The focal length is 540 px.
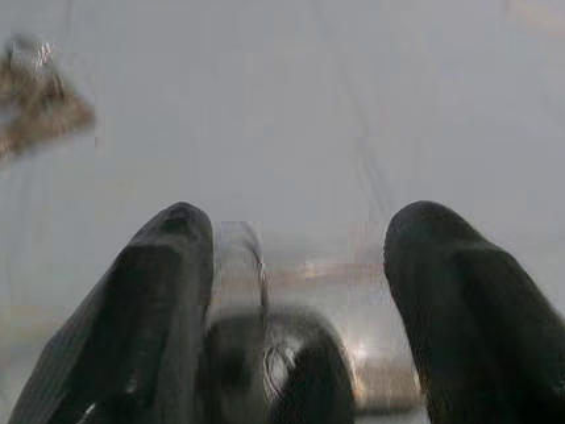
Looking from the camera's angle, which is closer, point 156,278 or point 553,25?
point 156,278

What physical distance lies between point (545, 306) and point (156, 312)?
50mm

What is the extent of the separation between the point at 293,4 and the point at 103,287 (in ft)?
0.736

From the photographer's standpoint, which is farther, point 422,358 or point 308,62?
point 308,62

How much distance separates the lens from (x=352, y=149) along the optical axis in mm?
191

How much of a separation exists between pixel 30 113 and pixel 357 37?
0.158 metres

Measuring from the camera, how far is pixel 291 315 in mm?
133

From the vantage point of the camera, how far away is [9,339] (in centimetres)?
11.6

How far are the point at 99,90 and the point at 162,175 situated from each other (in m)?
0.045

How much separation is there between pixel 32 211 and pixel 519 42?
10.94 inches

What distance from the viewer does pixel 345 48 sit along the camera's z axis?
0.243 meters

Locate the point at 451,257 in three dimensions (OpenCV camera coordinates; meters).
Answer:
(0.025, 0.007, 0.078)

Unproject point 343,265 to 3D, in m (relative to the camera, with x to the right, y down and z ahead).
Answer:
(0.018, 0.015, 0.153)

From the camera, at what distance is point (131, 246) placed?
7.7cm

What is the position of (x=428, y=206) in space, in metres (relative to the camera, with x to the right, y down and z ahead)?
(0.028, -0.001, 0.101)

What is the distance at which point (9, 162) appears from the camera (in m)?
0.149

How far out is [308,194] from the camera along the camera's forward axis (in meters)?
0.170

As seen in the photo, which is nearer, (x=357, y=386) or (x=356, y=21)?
(x=357, y=386)

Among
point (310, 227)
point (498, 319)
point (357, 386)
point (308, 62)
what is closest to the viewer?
point (498, 319)

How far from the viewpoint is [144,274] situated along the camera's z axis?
7.1 cm

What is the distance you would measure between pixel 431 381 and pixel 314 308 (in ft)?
0.192

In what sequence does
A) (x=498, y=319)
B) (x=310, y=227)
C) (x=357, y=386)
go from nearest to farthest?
(x=498, y=319), (x=357, y=386), (x=310, y=227)

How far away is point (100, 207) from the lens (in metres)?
0.146
